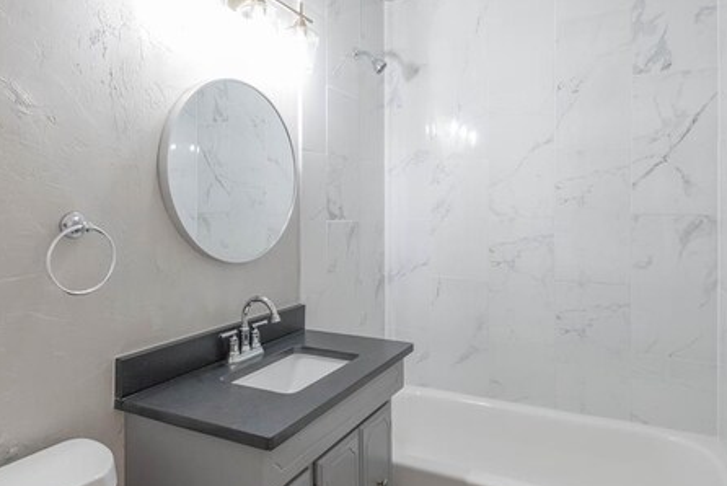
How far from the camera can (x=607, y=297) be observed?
90.2 inches

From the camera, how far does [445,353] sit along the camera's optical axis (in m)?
2.66

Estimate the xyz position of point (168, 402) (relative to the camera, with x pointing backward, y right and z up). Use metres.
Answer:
(-1.32, -0.50, -0.40)

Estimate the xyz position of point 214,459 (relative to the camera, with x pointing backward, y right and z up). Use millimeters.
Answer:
(-1222, -350, -501)

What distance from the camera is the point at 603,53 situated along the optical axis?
2209 mm

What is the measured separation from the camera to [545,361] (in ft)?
7.99

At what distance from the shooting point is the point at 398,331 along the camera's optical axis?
9.07 ft

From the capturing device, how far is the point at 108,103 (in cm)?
128

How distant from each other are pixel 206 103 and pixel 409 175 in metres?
1.35

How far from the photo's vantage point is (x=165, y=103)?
1444 millimetres

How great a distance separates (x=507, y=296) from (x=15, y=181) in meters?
2.06

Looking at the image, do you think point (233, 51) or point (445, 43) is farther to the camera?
point (445, 43)

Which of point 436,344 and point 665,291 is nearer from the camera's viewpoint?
point 665,291

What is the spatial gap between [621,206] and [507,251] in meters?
0.54

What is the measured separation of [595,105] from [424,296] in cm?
124

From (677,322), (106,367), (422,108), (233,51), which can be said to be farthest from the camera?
(422,108)

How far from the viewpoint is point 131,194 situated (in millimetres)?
1356

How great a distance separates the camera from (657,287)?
2.19 metres

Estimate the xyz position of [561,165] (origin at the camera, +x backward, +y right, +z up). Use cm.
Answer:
(-233, 92, 36)

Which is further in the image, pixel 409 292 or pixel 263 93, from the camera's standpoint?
pixel 409 292

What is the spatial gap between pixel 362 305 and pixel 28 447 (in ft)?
5.20

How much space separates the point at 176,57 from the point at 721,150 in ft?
6.79

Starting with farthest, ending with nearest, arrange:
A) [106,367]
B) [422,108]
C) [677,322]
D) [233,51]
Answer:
[422,108] → [677,322] → [233,51] → [106,367]
